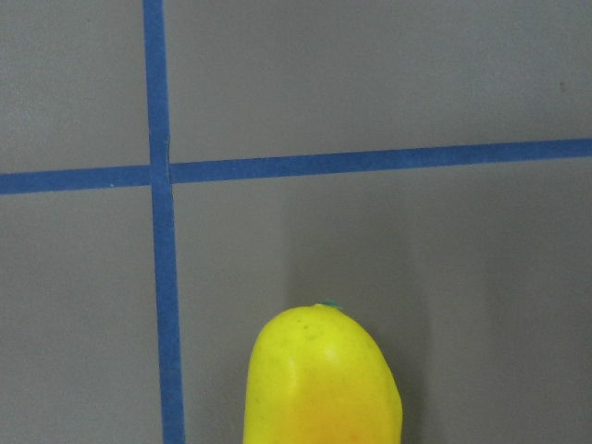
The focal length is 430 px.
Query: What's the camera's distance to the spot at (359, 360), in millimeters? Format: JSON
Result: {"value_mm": 155}
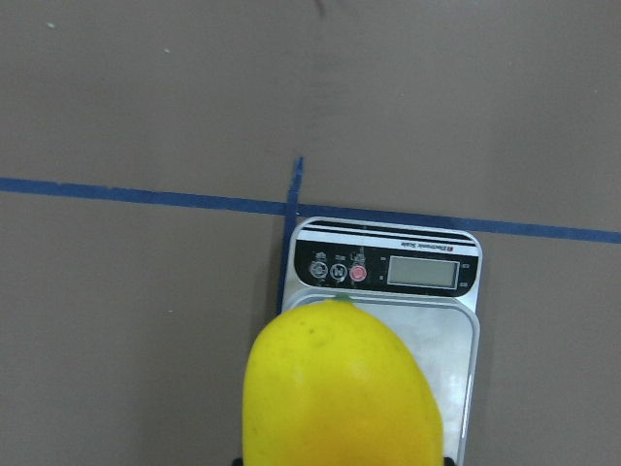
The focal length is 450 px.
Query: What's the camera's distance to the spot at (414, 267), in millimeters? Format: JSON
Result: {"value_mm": 339}
